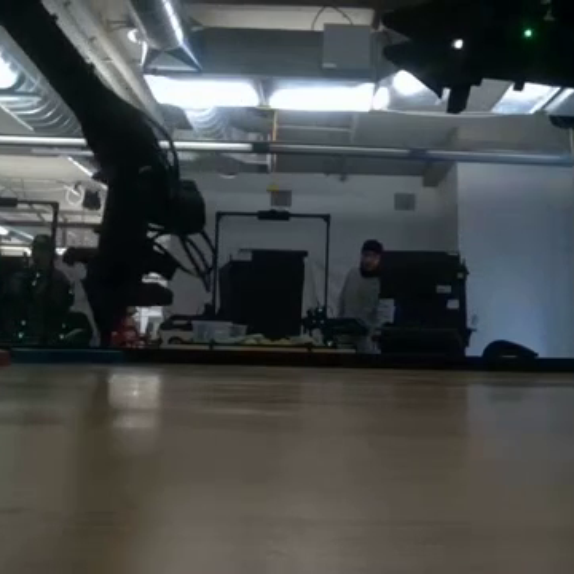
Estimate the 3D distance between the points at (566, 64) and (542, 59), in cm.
2.2
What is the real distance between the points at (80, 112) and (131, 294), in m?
0.224
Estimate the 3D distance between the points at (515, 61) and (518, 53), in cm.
0.7
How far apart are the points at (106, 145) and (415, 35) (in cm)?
38.3
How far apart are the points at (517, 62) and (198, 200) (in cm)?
42.6
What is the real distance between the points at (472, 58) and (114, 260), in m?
0.472
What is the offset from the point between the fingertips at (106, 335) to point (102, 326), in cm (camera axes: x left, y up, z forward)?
-0.3, 1.4, -1.9
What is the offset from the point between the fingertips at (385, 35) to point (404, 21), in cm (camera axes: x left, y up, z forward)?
-1.3, -0.5, -3.8
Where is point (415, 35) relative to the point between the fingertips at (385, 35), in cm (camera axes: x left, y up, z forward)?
-2.3, -1.9, -3.8
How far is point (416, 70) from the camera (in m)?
0.545
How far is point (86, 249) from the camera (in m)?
0.708
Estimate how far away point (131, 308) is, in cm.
60.8
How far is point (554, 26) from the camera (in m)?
0.478
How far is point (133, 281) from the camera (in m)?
0.627
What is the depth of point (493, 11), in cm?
42.3
